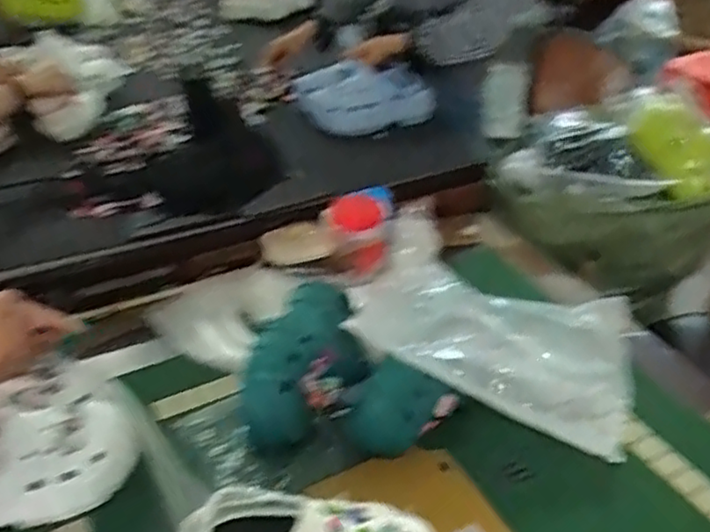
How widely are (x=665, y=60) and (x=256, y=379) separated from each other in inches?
84.09

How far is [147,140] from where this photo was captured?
53.36 inches

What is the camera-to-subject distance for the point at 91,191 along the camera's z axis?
3.851ft

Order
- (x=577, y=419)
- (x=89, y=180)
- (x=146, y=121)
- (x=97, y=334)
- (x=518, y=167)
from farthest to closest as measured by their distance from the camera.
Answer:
(x=146, y=121) → (x=518, y=167) → (x=89, y=180) → (x=97, y=334) → (x=577, y=419)

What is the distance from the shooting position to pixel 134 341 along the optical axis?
1063 millimetres

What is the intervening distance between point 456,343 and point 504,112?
1.757m

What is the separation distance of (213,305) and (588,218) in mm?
691

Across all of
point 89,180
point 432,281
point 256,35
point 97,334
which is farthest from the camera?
point 256,35

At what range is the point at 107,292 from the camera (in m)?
1.124

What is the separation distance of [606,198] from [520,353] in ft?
1.517

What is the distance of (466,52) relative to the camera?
137.3cm

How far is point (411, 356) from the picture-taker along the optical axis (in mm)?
824

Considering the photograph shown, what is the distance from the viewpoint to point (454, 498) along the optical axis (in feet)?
2.717

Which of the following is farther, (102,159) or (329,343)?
(102,159)

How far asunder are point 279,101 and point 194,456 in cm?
91.5

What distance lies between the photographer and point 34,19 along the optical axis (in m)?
1.824

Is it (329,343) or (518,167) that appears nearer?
(329,343)

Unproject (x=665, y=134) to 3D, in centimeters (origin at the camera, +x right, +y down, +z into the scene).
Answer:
(57.7, -24.4, 123.1)

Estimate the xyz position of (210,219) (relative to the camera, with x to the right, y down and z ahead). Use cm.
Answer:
(-24.2, -7.7, 116.3)

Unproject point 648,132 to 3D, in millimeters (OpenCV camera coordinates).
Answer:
(541, -248, 1226)

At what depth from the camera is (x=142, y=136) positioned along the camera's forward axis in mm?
1365

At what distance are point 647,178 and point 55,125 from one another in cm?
111.7

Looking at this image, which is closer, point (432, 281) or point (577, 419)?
point (577, 419)
